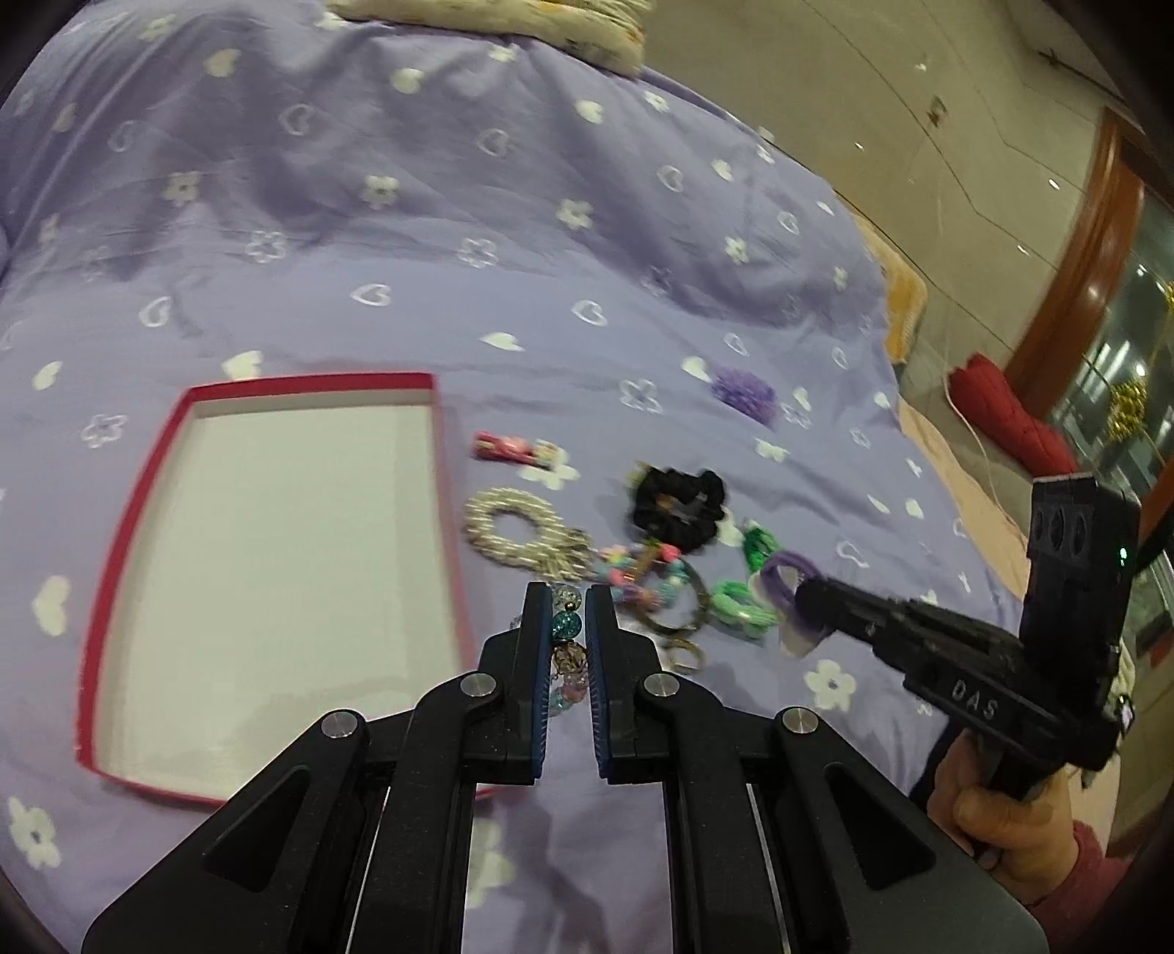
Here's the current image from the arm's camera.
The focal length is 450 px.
Q1. Which direction, left or right, would a camera pan that heads away from the red-rimmed box at (x=283, y=577)?
A1. Right

Q2. To tow the red-rimmed box at (x=283, y=577) toward the nearer side edge of the picture, do you pull it right?
A2. No

